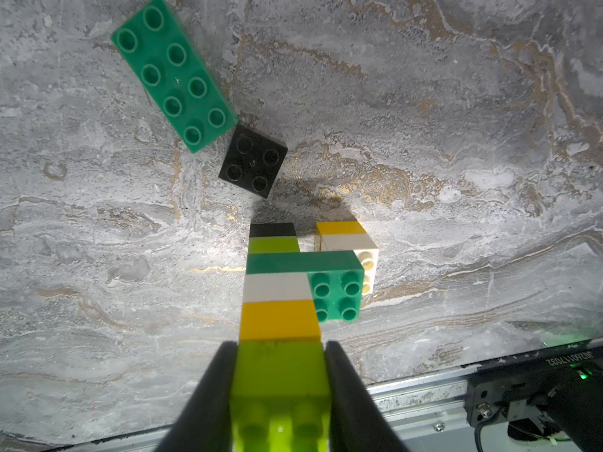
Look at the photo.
For a 2.6 inches opening, is the black square brick at pixel (256, 156) narrow enough? Yes or no? -> yes
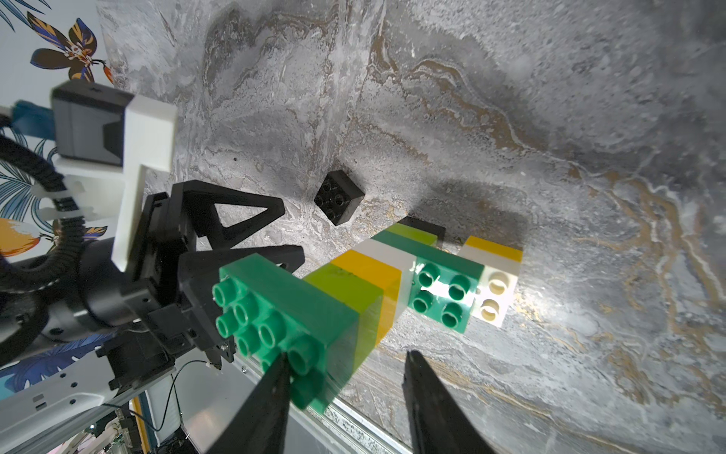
For a 0.6 inches opening, is the black lego brick at pixel (338, 197) narrow enough? Yes or no? -> no
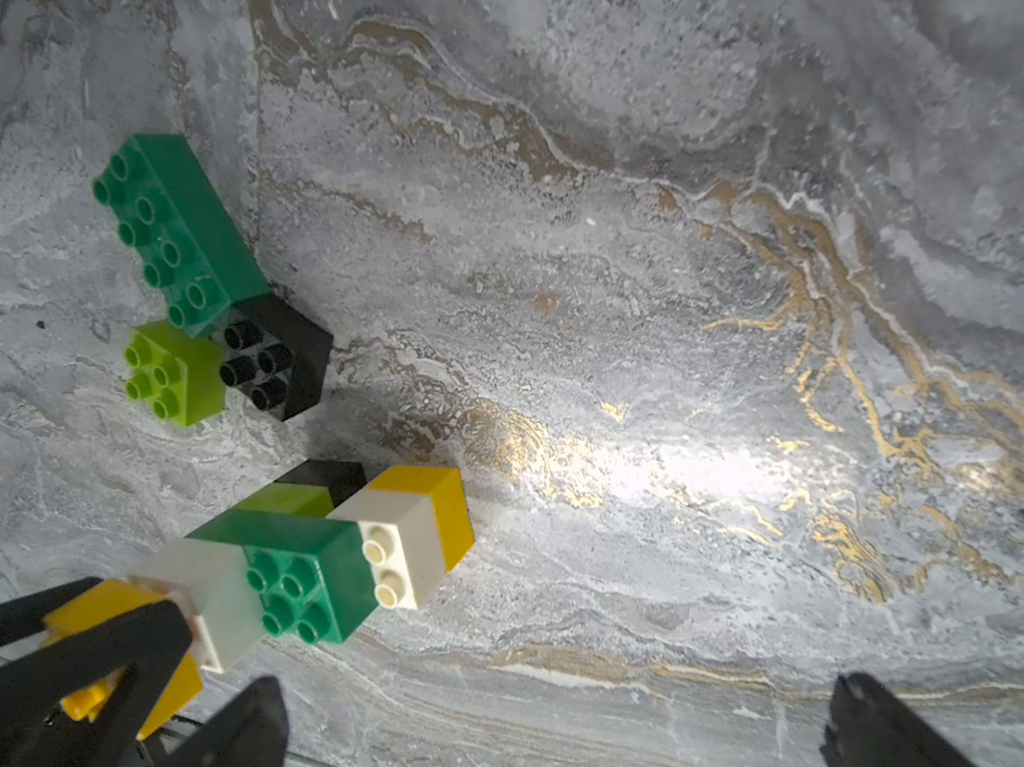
For a 2 inches opening, is the green brick at pixel (154, 187) narrow enough? Yes or no? -> yes
